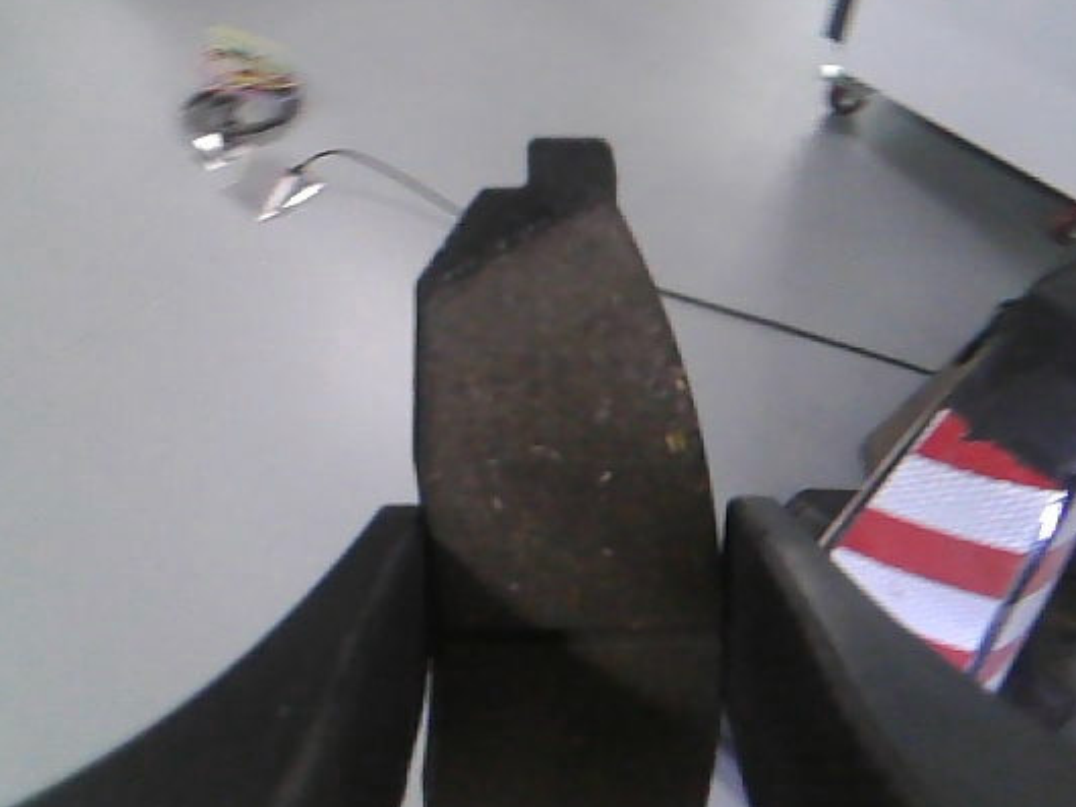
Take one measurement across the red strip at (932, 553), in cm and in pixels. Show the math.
Actual size ≈ 14.0 cm
Edge pixels: (851, 528), (1014, 579)
Apparent size = √((1014 − 851)² + (579 − 528)²) = 171 px
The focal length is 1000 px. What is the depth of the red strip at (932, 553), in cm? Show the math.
Distance = focal length × actual size ÷ apparent size = 1000 × 14.0 ÷ 171 = 81.9 cm
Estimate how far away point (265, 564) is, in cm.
119.7
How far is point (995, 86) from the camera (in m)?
1.561
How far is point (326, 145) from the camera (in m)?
1.717
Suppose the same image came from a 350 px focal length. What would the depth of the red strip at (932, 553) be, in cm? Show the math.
Distance = focal length × actual size ÷ apparent size = 350 × 14.0 ÷ 171 = 28.7 cm
